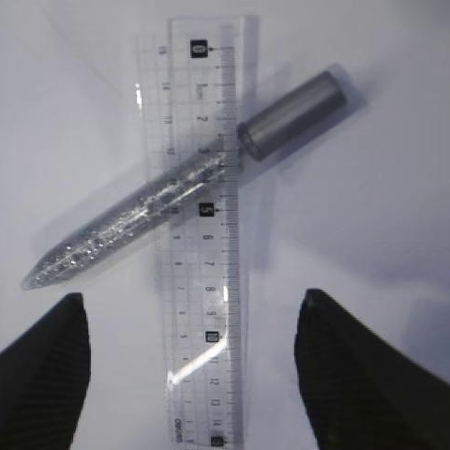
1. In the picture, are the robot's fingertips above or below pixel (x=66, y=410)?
above
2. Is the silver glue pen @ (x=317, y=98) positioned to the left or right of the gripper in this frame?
right
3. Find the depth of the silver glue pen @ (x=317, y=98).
139 millimetres
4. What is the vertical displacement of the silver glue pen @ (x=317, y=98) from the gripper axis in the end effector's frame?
45 millimetres up
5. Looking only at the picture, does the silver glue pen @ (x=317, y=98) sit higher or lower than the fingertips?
higher
